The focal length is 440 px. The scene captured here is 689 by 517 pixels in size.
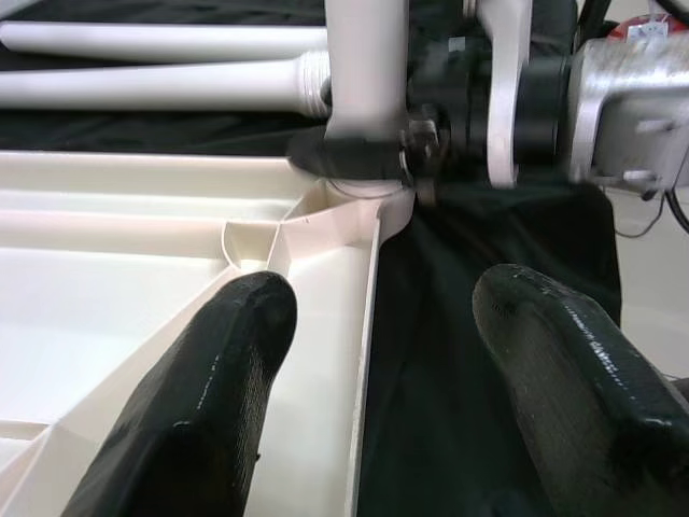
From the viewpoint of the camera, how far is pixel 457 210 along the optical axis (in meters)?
0.26

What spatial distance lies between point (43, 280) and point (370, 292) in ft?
0.61

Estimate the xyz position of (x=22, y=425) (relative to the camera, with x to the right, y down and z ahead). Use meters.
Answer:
(-0.138, 0.071, 0.184)

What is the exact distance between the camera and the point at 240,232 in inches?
9.07

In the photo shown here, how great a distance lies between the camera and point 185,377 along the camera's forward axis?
6.2cm

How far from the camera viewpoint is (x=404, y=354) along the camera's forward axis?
0.691ft

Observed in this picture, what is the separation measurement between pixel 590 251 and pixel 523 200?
0.05m

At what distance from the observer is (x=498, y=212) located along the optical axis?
262 millimetres

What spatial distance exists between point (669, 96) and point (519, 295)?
13.0 cm

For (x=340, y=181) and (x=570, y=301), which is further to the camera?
(x=340, y=181)

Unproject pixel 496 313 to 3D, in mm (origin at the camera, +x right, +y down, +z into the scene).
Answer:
(31, 12, 93)

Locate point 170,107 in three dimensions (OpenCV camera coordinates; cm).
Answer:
(-14.1, -12.0, 34.5)

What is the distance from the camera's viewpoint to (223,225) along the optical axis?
0.23 m

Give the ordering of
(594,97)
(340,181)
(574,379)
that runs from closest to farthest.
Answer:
(574,379), (594,97), (340,181)

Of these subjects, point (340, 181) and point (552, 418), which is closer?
point (552, 418)

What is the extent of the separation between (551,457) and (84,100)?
41.0 centimetres

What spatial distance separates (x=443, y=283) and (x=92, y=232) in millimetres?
198

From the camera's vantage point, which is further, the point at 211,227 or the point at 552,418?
the point at 211,227

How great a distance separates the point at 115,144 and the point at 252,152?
0.380 ft

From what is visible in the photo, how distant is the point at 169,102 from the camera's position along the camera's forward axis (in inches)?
13.42

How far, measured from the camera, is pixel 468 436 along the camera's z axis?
0.609 ft

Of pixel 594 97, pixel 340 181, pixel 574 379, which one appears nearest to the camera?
pixel 574 379

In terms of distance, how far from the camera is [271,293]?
8.8 cm
